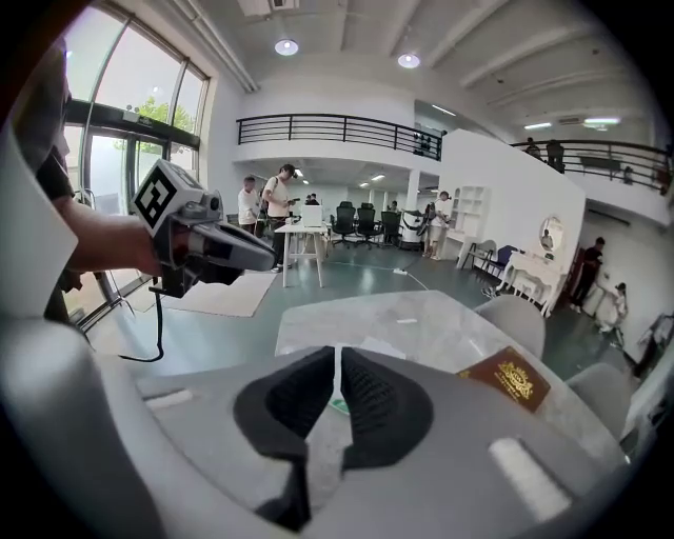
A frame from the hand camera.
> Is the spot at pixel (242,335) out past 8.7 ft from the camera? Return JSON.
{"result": false}
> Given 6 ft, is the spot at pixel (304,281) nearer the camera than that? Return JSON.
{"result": false}
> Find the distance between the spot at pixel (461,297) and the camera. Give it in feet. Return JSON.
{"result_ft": 7.1}
